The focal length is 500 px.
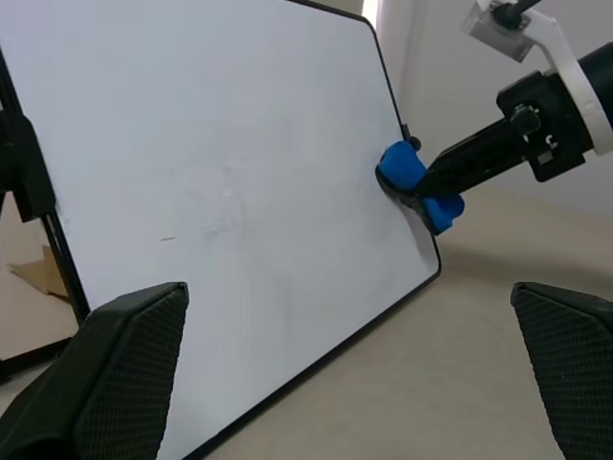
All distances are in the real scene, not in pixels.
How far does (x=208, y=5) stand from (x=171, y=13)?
0.082 ft

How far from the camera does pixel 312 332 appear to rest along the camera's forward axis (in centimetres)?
24.2

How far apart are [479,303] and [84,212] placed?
266 millimetres

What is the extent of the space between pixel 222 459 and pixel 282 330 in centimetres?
6.5

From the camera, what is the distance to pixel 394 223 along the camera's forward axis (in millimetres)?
329

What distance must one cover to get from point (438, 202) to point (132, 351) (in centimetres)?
28.2

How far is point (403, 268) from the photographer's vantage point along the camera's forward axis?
1.066ft

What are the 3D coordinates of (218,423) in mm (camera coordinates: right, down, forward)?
(-34, 76, 188)

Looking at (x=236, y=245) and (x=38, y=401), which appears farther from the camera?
(x=236, y=245)

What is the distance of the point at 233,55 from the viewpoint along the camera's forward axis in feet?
0.79

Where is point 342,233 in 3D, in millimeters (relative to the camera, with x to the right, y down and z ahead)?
(21, 2, 282)

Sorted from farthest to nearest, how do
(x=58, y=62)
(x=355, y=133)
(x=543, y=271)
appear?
1. (x=543, y=271)
2. (x=355, y=133)
3. (x=58, y=62)

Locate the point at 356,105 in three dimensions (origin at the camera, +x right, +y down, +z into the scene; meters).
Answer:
(0.032, -0.079, 0.323)

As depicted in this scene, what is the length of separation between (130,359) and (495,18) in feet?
0.90

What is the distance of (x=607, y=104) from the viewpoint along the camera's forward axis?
0.27 metres

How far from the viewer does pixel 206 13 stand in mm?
233

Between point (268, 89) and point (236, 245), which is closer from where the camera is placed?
point (236, 245)

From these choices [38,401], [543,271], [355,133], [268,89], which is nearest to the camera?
[38,401]

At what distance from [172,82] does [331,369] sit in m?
0.15

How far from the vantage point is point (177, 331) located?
9.5cm

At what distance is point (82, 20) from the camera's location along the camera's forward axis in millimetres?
184

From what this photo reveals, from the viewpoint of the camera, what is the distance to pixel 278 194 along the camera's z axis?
0.25 metres

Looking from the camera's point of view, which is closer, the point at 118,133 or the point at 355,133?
the point at 118,133
